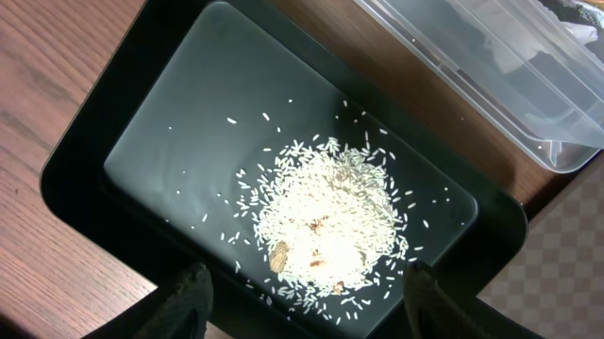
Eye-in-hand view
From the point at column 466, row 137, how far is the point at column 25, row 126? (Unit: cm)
32.9 cm

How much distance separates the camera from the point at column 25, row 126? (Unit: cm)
22.9 cm

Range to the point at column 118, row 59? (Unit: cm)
18.2 cm

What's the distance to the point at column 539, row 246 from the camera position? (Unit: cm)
23.0 cm

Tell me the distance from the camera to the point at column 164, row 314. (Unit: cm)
7.1 cm

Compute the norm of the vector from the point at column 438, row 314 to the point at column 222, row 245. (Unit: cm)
19.5 cm

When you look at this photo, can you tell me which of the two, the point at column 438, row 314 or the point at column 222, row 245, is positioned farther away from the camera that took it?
the point at column 222, row 245

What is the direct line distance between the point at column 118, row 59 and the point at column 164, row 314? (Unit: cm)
16.9 cm

